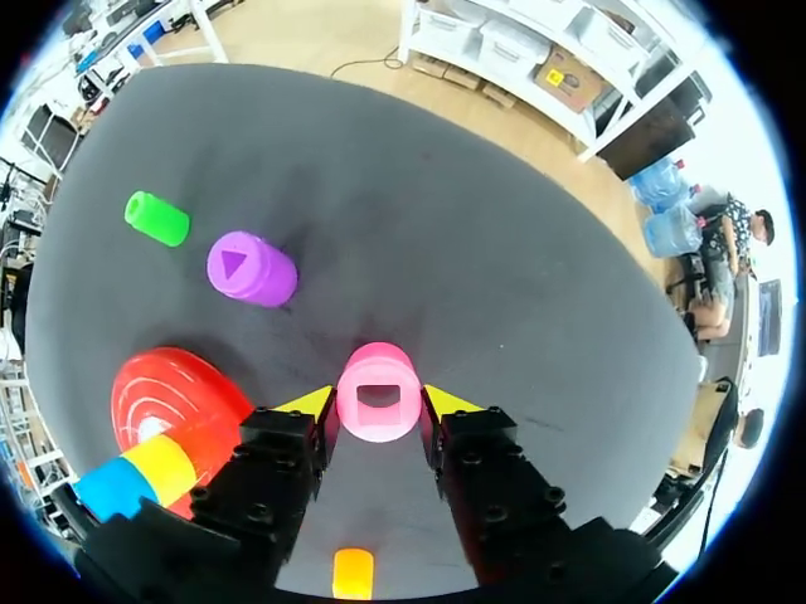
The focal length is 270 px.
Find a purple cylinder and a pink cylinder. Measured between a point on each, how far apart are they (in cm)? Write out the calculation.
Purple cylinder: at (249, 271), depth ~ 10.8 cm
Pink cylinder: at (379, 364), depth ~ 10.3 cm
Gap across the image ~ 7.0 cm
Depth gap = 10.8 - 10.3 = 0.5 cm
Total distance = sqrt(gap across the image**2 + depth gap**2) = sqrt(7.0**2 + 0.5**2) = 7.0 cm
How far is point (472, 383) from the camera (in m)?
0.158
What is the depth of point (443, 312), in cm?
16.1
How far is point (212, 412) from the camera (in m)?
0.127
